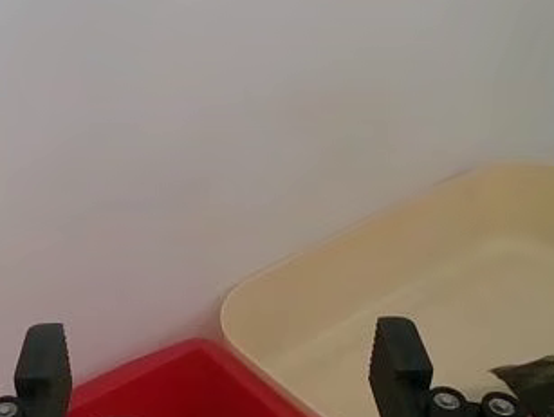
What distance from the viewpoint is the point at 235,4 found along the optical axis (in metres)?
0.397

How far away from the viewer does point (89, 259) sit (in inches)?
15.07

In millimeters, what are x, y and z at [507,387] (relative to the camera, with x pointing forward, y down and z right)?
(495, 123, 157)

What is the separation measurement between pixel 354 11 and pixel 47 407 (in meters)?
0.374

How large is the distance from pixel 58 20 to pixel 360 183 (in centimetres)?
28.0

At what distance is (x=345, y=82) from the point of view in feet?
1.603

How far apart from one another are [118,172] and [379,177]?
0.243m

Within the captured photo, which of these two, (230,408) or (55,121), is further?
(230,408)

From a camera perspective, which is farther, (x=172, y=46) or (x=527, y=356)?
(x=527, y=356)

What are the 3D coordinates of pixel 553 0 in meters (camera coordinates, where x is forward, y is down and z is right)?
(0.635, -0.170, 0.226)

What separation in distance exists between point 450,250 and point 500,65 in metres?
0.158

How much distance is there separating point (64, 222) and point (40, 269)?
0.027m

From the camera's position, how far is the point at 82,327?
0.394m

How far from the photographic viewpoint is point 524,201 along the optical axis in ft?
2.189

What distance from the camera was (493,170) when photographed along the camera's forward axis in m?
0.650

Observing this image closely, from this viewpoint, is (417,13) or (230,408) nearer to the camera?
(230,408)

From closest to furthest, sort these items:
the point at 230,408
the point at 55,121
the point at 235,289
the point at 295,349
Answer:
the point at 55,121, the point at 230,408, the point at 235,289, the point at 295,349

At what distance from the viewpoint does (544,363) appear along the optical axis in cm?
49.3

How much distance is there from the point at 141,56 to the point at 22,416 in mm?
253

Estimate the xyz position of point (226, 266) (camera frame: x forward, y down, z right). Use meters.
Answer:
(0.469, 0.039, -0.034)

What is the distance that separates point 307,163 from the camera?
492 millimetres

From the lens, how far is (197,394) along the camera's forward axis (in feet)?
1.445

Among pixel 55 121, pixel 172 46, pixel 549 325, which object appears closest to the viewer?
pixel 55 121
